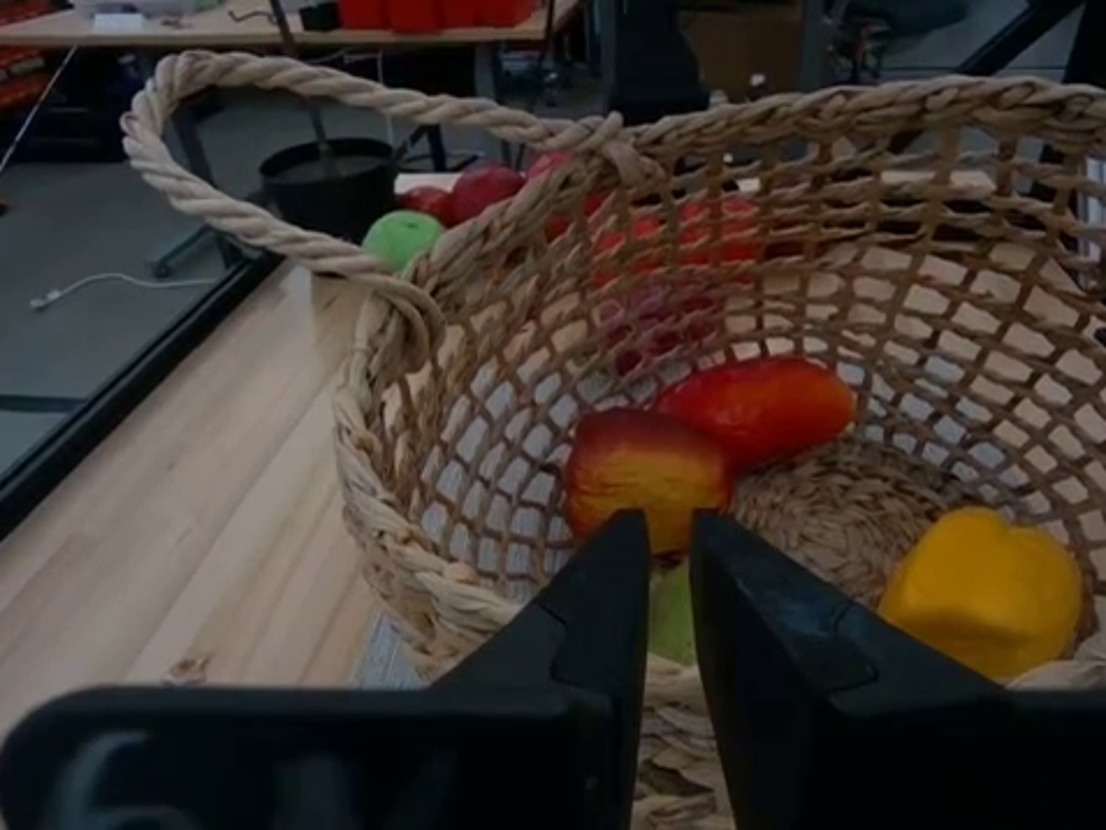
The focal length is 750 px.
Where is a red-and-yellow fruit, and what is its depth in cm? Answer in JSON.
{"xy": [648, 467], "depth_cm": 30.1}
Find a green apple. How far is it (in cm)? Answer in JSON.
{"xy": [406, 230], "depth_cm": 61.6}
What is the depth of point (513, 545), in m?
0.33
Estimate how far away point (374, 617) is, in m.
0.38
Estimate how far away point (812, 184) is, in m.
0.32
